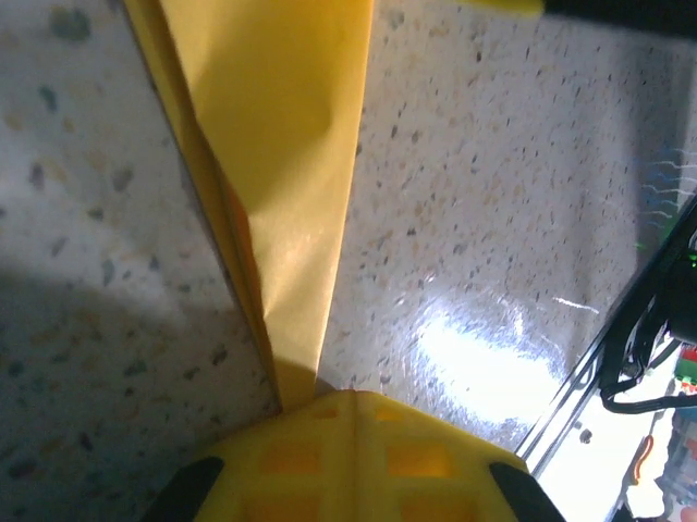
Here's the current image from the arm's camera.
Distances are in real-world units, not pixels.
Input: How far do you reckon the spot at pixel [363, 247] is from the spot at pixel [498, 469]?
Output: 1.7 in
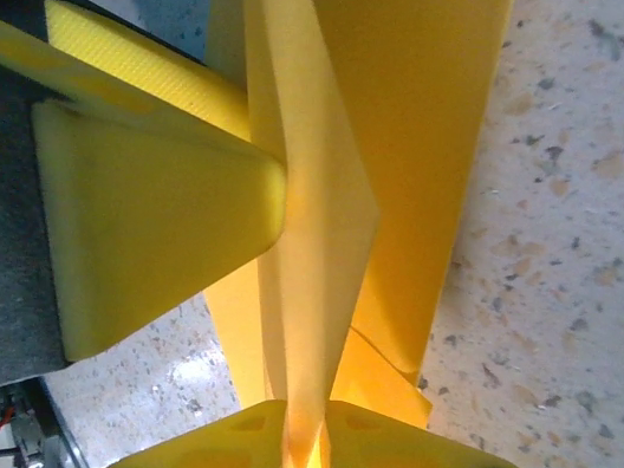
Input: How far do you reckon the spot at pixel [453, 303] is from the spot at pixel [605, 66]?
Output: 1.7 in
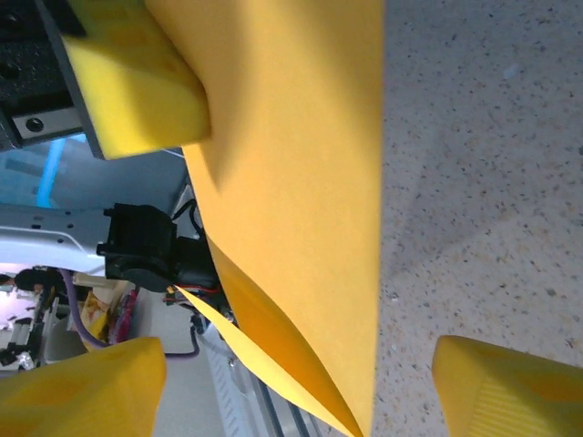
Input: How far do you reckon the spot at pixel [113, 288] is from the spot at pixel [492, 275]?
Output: 33.9 in
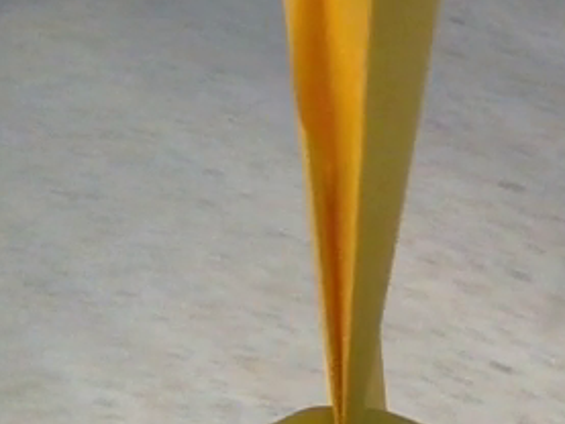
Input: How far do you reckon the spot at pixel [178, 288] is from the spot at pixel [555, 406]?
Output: 7.5 in
